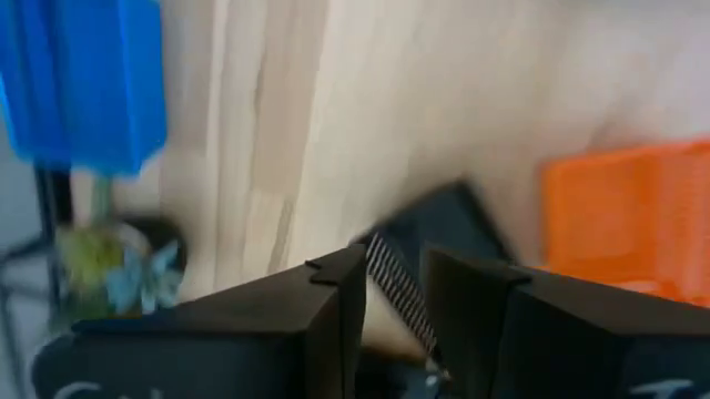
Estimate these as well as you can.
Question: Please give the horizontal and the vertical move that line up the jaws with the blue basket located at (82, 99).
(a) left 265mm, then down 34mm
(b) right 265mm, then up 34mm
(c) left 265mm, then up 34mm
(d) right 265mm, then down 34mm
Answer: (c) left 265mm, then up 34mm

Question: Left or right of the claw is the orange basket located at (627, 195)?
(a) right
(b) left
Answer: (a) right

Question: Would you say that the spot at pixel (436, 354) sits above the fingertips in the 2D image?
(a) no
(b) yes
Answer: (a) no

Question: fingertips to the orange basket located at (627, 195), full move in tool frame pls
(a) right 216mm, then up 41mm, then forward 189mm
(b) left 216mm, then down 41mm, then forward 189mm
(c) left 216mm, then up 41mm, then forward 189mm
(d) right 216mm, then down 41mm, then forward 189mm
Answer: (d) right 216mm, then down 41mm, then forward 189mm

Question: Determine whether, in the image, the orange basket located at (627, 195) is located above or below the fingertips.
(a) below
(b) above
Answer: (b) above

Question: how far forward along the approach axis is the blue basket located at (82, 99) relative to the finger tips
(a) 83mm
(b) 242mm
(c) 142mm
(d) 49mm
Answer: (b) 242mm

